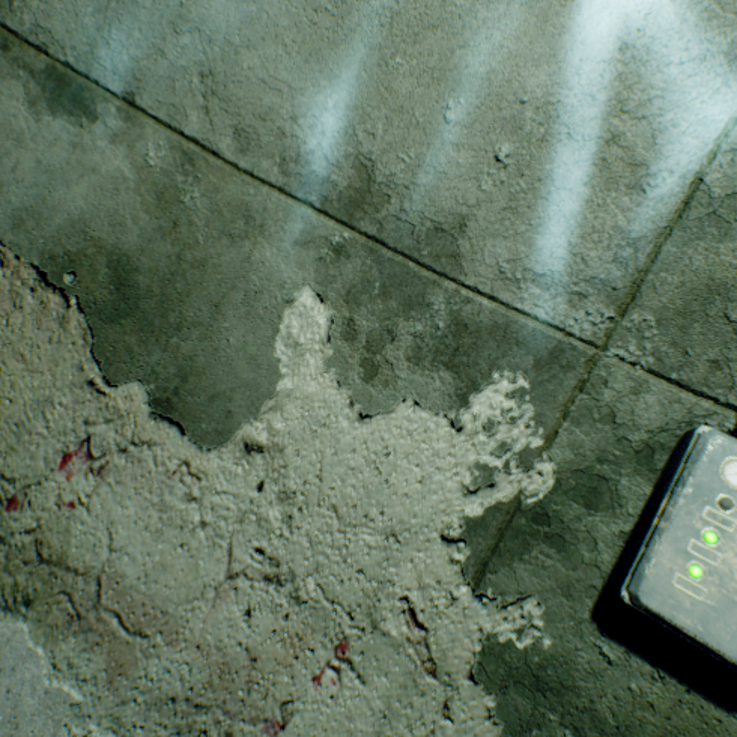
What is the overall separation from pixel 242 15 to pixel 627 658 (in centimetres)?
187

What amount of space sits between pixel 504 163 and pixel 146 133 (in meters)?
1.03

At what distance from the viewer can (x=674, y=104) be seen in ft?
3.28

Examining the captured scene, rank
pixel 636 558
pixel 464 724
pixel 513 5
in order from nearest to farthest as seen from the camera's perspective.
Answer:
pixel 636 558 → pixel 513 5 → pixel 464 724

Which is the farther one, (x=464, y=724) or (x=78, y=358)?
(x=78, y=358)

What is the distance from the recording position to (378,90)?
1.24m

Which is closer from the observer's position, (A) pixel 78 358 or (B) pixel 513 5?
(B) pixel 513 5

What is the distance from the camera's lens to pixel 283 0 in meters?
1.23

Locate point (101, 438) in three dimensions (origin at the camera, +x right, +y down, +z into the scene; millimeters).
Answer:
(-785, 199, 1488)

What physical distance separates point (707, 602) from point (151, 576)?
4.49 feet

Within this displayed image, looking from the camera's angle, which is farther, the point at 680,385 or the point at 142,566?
the point at 142,566

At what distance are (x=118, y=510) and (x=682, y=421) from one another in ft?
5.01

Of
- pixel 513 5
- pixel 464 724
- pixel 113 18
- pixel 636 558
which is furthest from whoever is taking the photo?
pixel 113 18

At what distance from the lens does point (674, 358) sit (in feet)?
3.63

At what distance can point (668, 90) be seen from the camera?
996 mm

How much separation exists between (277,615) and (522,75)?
5.10 ft

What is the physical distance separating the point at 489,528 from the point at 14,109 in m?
1.77

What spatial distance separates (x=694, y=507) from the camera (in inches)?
37.3

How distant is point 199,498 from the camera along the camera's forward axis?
144cm

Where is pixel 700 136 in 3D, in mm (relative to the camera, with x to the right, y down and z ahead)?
(740, -519, 997)

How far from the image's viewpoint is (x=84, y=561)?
147 cm

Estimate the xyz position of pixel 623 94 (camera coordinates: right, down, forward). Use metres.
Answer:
(0.59, -0.64, 1.04)

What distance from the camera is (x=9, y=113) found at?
1.39 meters
